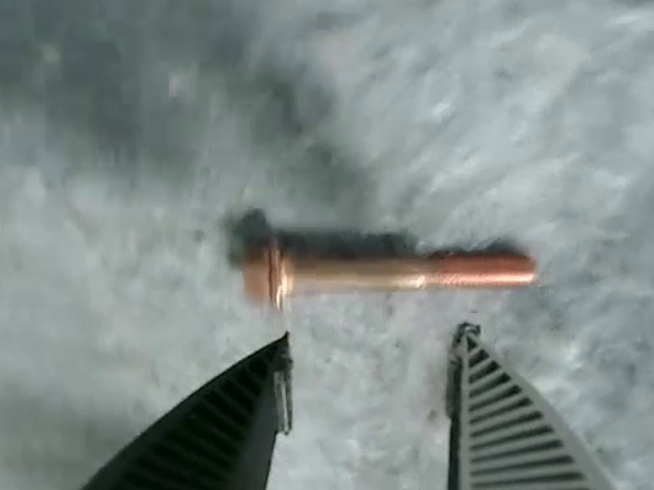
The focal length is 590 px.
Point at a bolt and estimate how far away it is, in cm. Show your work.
Pixel: (388, 273)
Opposite edges: (244, 274), (518, 287)
Size in pixels = √((518 − 244)² + (287 − 274)²) = 274 px
True size ≈ 7.5 cm
Distance from the camera = focal length × true size / size in pixels = 590 × 7.5 / 274 = 16.1 cm
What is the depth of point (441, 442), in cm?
18.6
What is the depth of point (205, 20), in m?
0.141
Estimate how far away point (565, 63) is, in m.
0.139
